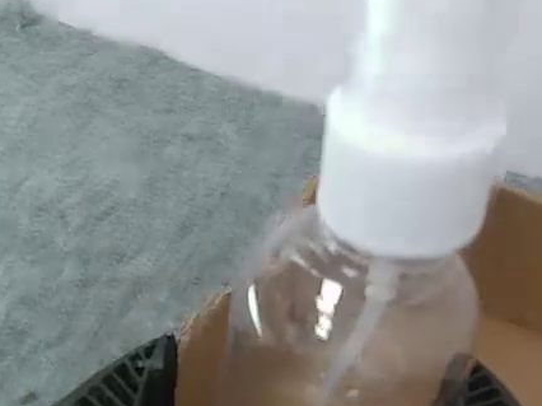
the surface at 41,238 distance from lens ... 231 mm.
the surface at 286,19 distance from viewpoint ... 324 mm.
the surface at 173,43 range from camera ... 366 mm.
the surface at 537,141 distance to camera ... 298 mm.
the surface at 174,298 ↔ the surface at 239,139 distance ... 116 mm.
